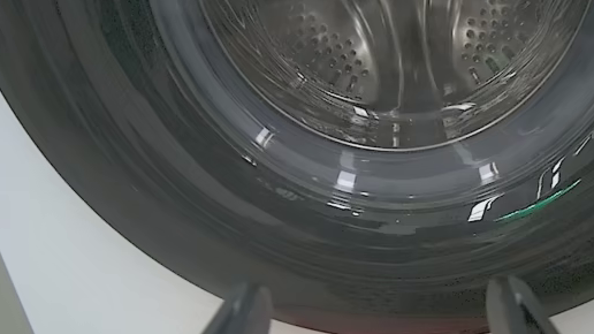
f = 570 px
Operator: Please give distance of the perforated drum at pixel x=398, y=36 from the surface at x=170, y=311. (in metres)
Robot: 0.27
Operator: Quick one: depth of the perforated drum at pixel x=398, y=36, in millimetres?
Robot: 340
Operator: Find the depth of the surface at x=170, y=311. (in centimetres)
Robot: 45
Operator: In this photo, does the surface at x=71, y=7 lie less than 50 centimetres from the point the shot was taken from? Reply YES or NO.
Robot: YES
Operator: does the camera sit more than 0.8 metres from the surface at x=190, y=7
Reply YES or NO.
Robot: NO
